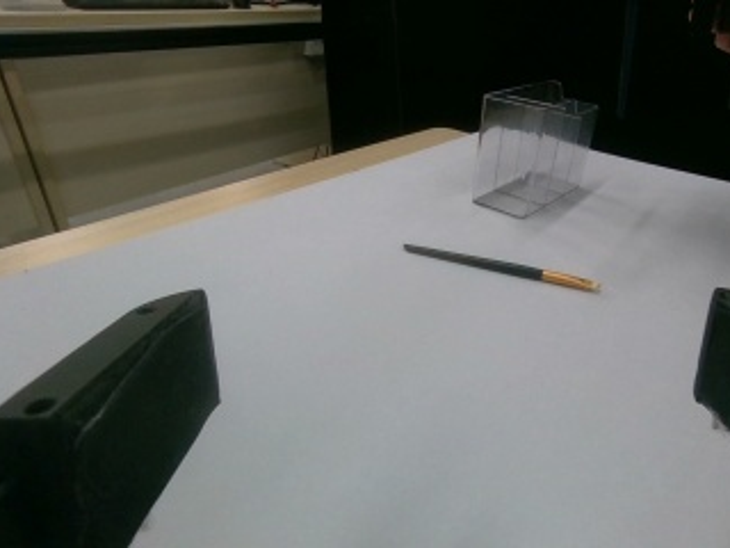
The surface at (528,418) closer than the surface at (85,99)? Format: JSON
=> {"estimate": true}
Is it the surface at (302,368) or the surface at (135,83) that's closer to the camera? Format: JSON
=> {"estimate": "surface at (302,368)"}
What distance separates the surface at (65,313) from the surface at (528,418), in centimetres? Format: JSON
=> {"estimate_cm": 28}
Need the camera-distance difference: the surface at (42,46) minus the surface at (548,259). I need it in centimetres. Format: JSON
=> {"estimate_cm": 54}
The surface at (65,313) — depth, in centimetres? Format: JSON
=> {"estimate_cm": 32}
